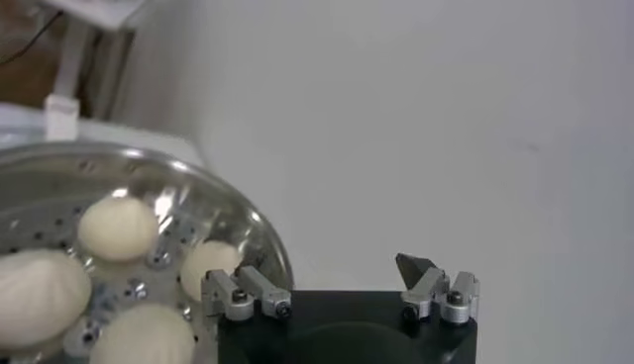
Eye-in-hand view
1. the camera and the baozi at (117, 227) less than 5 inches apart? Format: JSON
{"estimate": false}
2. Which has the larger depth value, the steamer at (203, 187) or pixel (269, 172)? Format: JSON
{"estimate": "pixel (269, 172)"}
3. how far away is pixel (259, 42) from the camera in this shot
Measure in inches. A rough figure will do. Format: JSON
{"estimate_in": 30}
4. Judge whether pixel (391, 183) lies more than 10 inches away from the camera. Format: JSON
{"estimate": true}
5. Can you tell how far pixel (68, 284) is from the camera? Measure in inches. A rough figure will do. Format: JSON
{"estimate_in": 11}
